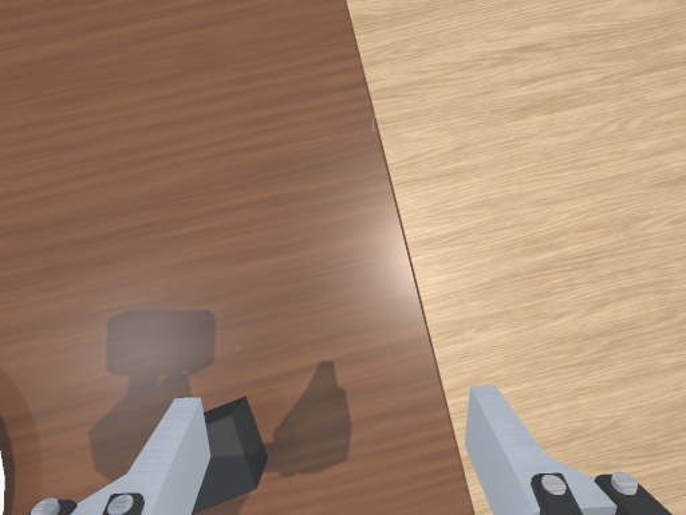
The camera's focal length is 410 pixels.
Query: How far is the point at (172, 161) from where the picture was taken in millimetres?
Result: 275
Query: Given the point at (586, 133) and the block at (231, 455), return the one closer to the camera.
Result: block at (231, 455)
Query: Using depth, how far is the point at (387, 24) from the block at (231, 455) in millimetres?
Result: 1364
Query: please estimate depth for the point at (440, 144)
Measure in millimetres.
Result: 1258
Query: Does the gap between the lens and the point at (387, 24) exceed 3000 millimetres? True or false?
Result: False
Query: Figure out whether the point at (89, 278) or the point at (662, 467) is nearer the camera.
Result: point at (89, 278)
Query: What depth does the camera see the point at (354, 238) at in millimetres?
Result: 274
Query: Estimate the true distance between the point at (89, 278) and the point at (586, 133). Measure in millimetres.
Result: 1419
